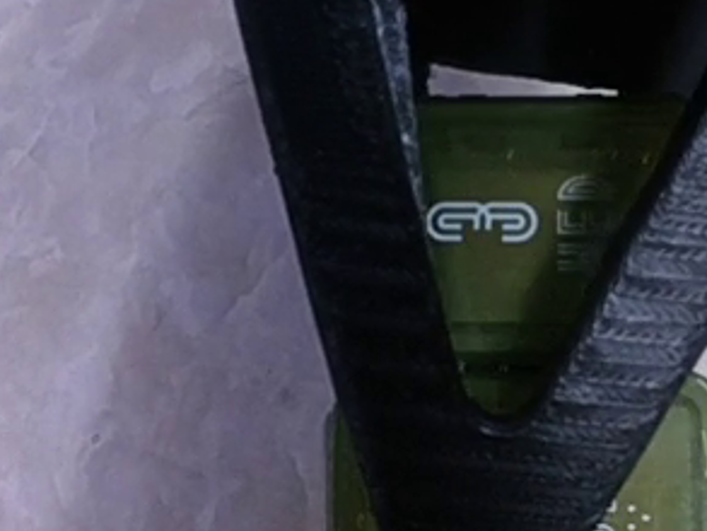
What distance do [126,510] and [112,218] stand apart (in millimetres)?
94

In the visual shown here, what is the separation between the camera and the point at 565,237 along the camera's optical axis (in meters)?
0.084

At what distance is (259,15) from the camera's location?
0.065 metres

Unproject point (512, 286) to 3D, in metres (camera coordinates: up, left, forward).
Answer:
(-0.002, -0.016, 0.084)

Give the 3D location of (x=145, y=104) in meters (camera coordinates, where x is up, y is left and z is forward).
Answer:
(0.054, 0.073, 0.288)

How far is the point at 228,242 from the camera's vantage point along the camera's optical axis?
0.253 m

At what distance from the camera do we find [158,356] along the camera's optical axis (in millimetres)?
247

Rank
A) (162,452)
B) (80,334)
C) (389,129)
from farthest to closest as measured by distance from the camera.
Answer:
(80,334) > (162,452) > (389,129)

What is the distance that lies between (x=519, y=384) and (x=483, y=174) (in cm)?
2.2

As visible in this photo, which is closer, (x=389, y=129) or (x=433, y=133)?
(x=389, y=129)

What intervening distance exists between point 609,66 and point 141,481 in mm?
193

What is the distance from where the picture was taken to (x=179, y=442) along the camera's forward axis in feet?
0.766

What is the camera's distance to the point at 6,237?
0.288 m

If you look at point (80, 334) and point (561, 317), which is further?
point (80, 334)

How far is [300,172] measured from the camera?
6.9 cm

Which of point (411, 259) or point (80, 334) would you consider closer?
point (411, 259)

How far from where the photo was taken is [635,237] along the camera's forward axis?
0.211ft

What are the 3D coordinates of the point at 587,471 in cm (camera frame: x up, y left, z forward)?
(-1.8, -1.9, 7.0)

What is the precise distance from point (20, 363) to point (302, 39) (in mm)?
231

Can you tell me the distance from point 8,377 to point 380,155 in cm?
23.3

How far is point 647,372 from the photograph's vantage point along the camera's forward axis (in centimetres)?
6.7

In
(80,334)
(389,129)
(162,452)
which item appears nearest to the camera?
(389,129)
